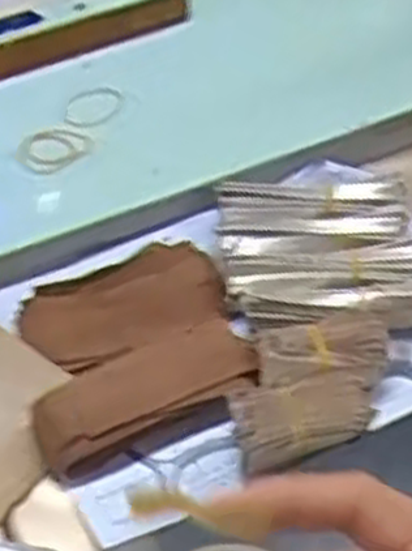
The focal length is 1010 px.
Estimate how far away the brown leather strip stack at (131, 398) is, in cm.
59.2
